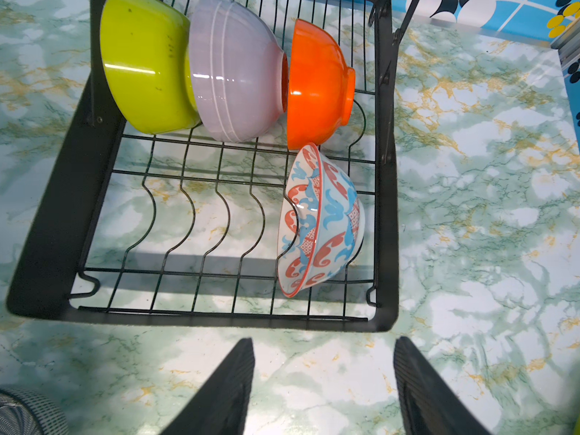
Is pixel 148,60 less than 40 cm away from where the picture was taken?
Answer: yes
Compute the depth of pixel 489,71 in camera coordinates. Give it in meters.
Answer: It's about 0.333 m away.
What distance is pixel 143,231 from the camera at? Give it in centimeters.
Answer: Looks like 27.7 cm.
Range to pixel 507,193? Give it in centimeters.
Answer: Its depth is about 28.8 cm.
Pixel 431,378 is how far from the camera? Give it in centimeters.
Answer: It's roughly 6.7 cm from the lens.
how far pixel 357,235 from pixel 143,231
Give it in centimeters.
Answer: About 22.5 cm.
